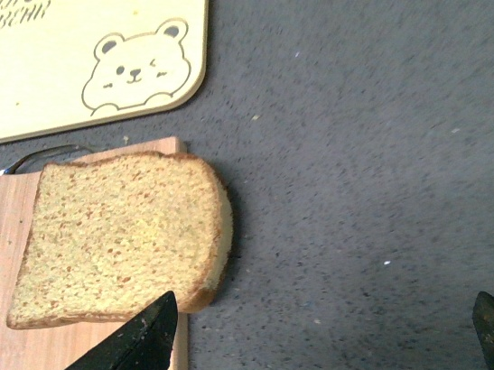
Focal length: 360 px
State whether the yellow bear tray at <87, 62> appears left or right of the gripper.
Left

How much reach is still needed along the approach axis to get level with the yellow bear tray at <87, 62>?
0.285 m

